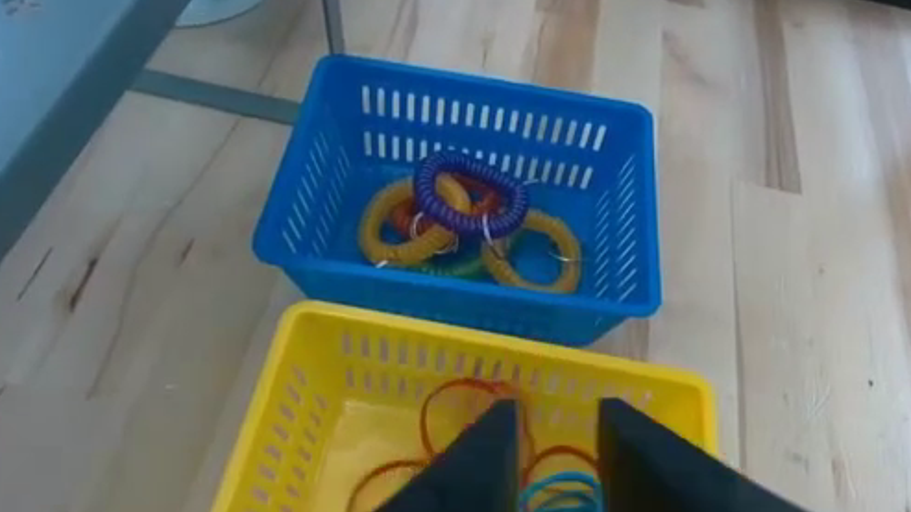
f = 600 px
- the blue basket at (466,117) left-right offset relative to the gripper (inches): left: 1.2
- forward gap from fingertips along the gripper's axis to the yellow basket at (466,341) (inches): 3.8
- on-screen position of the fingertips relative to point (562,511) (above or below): above
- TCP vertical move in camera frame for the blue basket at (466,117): up
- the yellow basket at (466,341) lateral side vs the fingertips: left
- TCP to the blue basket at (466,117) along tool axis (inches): 8.1
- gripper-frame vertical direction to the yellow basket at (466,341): down
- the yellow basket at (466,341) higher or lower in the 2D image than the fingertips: higher
